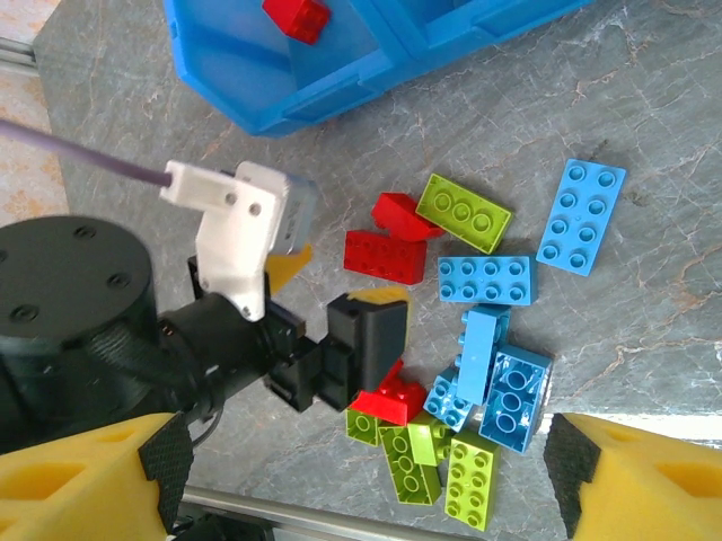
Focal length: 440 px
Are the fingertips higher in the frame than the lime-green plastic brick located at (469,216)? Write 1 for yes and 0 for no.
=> 0.
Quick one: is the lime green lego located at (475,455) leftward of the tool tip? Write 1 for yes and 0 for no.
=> 0
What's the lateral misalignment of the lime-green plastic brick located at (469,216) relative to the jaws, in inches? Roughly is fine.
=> Looks like 3 in right.
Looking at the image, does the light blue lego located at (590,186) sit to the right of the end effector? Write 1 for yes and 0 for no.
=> 1
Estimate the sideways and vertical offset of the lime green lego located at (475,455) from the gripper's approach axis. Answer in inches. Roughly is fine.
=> Move the gripper 3 in right and 7 in down.
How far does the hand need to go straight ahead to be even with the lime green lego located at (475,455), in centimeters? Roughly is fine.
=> Roughly 15 cm ahead of the tips.
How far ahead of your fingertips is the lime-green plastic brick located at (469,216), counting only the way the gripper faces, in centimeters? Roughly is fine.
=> Around 22 cm to go.
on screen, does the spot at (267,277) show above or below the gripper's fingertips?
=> The spot at (267,277) appears above the gripper's fingertips in the picture.
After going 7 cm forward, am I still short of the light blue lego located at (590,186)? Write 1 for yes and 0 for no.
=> 1
